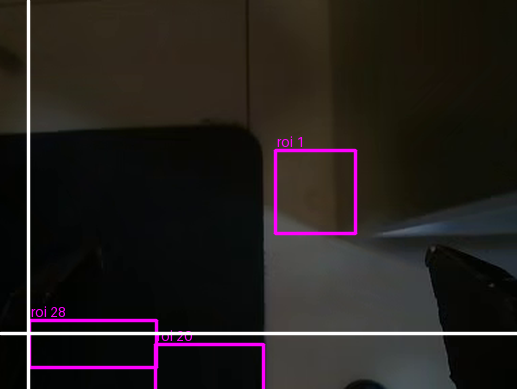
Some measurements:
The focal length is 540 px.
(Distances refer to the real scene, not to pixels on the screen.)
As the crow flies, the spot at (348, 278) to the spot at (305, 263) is 6 centimetres.
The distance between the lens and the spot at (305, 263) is 67 centimetres.
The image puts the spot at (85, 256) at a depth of 10 centimetres.
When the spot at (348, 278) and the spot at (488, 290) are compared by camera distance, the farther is the spot at (348, 278).
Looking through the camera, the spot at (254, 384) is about 65 centimetres away.
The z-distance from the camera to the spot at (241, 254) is 67 centimetres.
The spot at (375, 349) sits 65 centimetres from the camera.
